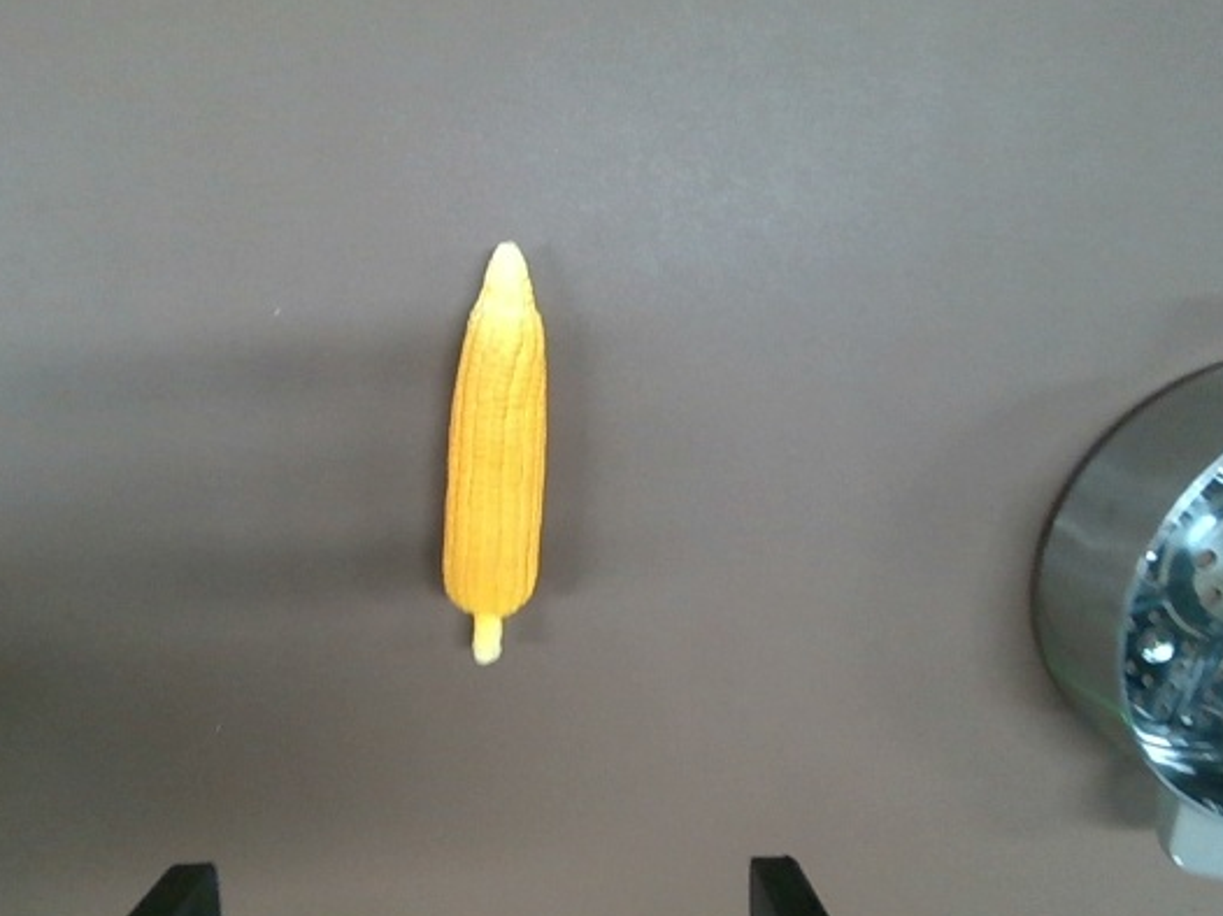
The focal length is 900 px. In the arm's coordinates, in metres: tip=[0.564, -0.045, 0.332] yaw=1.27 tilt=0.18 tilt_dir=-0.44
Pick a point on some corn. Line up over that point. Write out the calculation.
Corn: pixel (498, 421)
Spot straight below the gripper: (533, 493)
Gap right in the image ~ -0.015 m
Gap up in the image ~ 0.036 m
Image right, in the arm's axes = (cos(yaw), sin(yaw)) = (cos(1.27), sin(1.27)) = (0.296, 0.955)
Image up, in the arm's axes = (-sin(yaw), cos(yaw)) = (-0.955, 0.296)
Move = gap right * image right + gap up * image up = -0.015 * (0.296, 0.955) + 0.036 * (-0.955, 0.296) = (-0.039, -0.004) m
New position = tip + move = (0.564, -0.045) + (-0.039, -0.004) = (0.525, -0.049) m
Length of the move = sqrt((-0.039)**2 + (-0.004)**2) = 0.039 m
Lined up already (within 0.02 m)? 0.039 >= 0.02, so no
